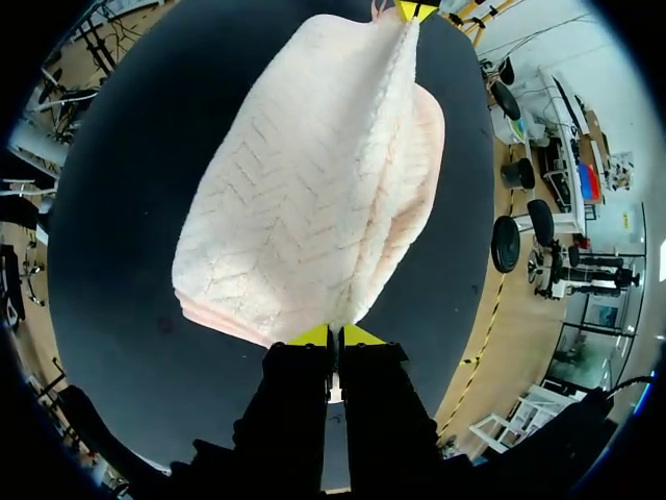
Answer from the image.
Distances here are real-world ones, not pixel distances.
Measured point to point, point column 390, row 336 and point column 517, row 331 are 221.7 cm apart.
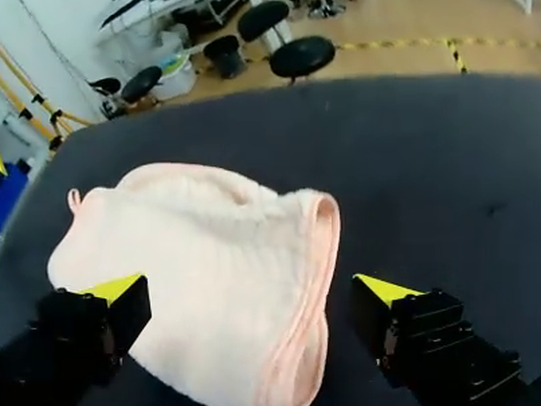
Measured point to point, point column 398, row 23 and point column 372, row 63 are 58.8 cm apart.
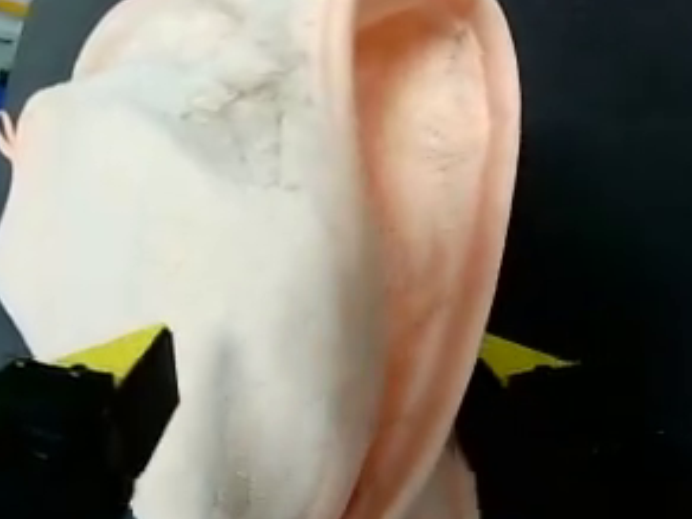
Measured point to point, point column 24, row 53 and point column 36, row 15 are 5.7 cm apart.
